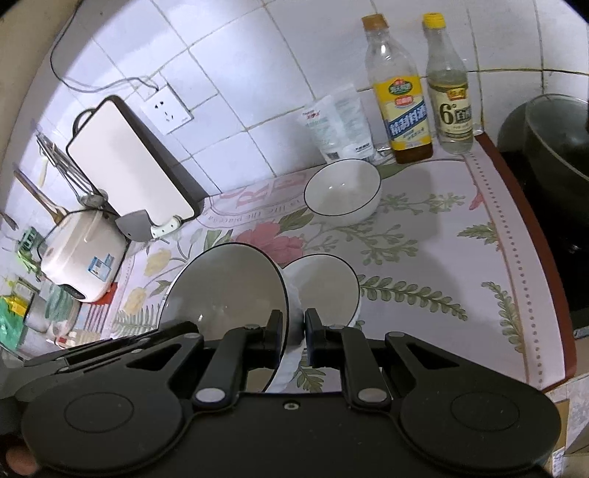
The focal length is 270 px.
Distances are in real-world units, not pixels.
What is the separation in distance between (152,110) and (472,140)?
0.616m

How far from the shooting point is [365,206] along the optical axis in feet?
1.161

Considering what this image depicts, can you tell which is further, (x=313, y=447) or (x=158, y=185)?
(x=158, y=185)

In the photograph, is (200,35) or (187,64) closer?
(200,35)

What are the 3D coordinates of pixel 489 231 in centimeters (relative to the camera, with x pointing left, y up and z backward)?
(-27.5, 3.4, -30.8)

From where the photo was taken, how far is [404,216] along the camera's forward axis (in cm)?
38.5

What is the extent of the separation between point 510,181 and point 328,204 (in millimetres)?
312

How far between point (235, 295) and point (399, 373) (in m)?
0.132

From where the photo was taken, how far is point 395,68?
1.023 ft

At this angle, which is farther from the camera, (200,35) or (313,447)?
(200,35)

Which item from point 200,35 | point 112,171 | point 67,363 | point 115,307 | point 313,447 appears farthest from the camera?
point 115,307

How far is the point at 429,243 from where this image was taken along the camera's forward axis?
344 mm

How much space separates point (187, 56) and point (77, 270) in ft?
1.978

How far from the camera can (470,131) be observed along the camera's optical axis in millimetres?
360

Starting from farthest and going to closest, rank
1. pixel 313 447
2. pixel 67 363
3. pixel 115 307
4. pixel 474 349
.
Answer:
1. pixel 115 307
2. pixel 474 349
3. pixel 67 363
4. pixel 313 447

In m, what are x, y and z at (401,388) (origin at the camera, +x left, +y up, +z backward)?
(-0.033, -0.040, -0.070)

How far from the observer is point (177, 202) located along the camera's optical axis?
61.2cm

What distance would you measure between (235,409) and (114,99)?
62.4 cm

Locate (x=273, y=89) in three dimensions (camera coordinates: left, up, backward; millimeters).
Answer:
(32, 293, -419)

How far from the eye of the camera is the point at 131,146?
19.74 inches

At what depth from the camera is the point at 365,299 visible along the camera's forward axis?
1.124ft

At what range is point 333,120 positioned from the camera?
0.426 metres

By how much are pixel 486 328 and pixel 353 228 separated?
245mm
